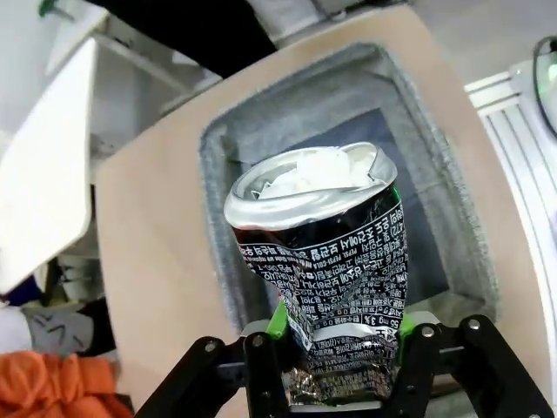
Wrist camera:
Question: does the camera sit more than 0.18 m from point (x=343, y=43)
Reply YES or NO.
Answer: YES

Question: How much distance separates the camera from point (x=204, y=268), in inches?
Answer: about 15.5 in

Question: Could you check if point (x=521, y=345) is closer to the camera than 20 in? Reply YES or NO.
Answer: YES

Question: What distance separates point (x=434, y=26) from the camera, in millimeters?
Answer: about 998 mm

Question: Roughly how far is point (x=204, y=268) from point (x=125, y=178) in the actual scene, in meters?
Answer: about 0.230 m

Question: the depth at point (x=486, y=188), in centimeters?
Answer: about 26.5 cm

